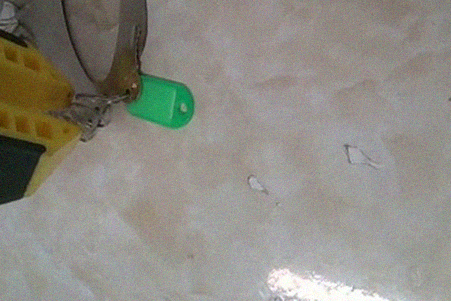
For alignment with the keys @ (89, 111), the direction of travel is left.
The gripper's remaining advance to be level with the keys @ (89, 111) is 200 mm.
